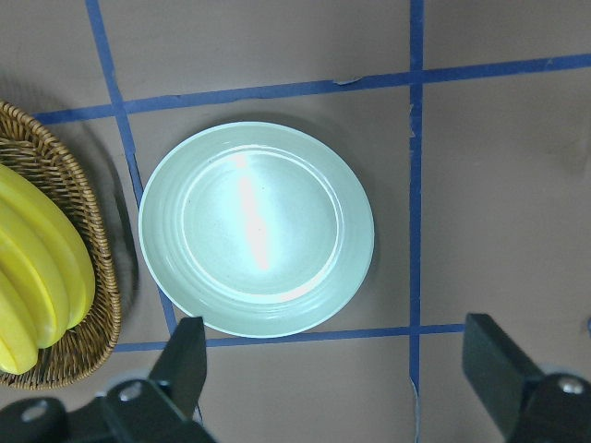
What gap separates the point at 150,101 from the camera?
34.6 cm

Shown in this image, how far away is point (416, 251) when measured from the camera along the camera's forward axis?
0.389 metres

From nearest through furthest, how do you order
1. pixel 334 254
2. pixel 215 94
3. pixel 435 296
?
pixel 215 94 → pixel 334 254 → pixel 435 296

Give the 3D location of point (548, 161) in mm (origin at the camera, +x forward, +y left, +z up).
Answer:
(355, -202, 48)

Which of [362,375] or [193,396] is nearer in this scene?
[193,396]

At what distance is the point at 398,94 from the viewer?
338 millimetres

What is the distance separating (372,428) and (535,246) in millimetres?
259

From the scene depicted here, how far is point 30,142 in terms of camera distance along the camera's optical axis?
35.0 cm

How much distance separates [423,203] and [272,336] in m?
0.180

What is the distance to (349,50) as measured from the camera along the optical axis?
327mm

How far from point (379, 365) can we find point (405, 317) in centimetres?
6.3

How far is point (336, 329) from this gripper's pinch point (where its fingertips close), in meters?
0.275

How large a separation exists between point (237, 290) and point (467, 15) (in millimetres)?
294

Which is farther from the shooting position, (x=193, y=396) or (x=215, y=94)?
(x=215, y=94)

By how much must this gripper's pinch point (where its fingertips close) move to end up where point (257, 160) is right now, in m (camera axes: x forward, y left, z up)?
(0.194, 0.049, 0.088)

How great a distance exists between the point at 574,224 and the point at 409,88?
191 mm

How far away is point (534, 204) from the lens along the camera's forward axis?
36.9 centimetres

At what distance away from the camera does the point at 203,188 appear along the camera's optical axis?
14.37 inches

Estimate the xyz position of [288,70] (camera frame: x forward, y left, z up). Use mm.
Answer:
(334, 11, 116)

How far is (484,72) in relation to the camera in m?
0.330

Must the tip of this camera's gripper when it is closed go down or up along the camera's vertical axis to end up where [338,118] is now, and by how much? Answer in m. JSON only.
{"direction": "up", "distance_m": 0.121}

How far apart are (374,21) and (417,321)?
27.1 centimetres

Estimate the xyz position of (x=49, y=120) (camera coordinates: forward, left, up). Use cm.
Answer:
(35.5, 20.9, 8.3)

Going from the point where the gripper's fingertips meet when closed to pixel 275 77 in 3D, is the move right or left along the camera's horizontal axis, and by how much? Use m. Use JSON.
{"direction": "left", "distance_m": 0.032}

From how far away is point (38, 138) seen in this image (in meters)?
0.340

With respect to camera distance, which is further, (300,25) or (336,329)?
(336,329)

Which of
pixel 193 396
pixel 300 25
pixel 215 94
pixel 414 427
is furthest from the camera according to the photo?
pixel 414 427
